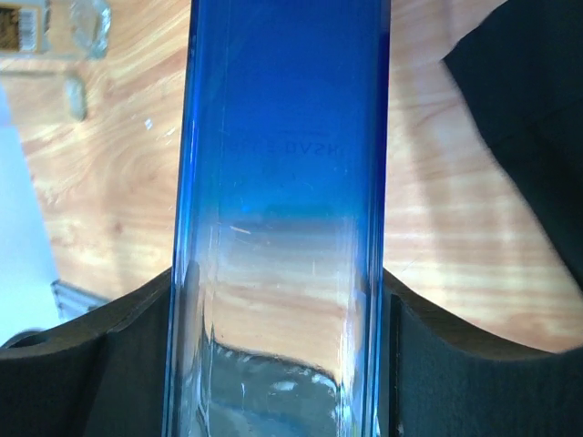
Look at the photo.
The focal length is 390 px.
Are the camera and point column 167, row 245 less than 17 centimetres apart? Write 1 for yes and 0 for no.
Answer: 0
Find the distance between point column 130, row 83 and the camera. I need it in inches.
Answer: 15.5
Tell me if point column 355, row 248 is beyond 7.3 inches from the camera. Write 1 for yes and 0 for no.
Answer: 0
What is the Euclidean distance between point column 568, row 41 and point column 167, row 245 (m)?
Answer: 0.380
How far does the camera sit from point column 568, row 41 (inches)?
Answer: 5.4
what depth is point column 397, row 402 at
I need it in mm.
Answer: 95
